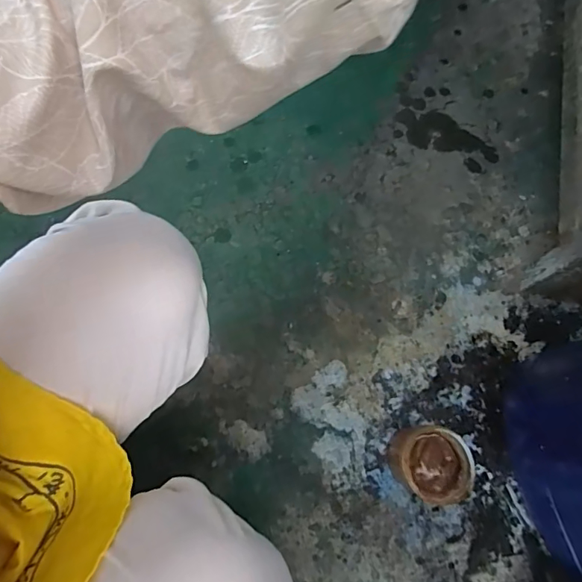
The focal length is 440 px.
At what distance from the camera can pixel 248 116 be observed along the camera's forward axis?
214 mm

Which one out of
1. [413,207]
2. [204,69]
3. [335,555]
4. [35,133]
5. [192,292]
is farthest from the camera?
[413,207]

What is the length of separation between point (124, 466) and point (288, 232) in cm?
46.0

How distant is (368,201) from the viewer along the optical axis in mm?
741

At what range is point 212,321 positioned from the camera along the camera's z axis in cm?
68.5

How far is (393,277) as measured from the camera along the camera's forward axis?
703mm

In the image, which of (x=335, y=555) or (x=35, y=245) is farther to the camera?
(x=335, y=555)

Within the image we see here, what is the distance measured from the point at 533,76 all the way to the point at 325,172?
1.487 ft

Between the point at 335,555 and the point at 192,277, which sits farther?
the point at 335,555

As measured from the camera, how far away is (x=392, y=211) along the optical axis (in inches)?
28.91

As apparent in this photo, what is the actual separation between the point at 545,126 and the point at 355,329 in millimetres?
520

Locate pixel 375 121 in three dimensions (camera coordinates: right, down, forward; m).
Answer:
(0.154, -0.312, 0.777)

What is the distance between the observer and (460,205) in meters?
0.735

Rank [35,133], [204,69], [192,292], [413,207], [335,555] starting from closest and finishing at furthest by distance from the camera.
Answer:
[35,133] → [204,69] → [192,292] → [335,555] → [413,207]

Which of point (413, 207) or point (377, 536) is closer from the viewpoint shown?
point (377, 536)

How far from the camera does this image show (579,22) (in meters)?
0.659

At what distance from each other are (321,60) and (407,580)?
64.3 cm

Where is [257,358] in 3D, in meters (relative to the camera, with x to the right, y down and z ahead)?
(-0.050, 0.097, 0.667)

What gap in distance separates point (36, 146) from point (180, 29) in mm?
79

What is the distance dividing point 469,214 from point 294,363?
0.381 m

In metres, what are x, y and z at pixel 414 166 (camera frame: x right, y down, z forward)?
(0.217, -0.222, 0.758)

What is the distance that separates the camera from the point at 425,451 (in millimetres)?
607

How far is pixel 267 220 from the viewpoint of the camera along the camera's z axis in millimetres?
723
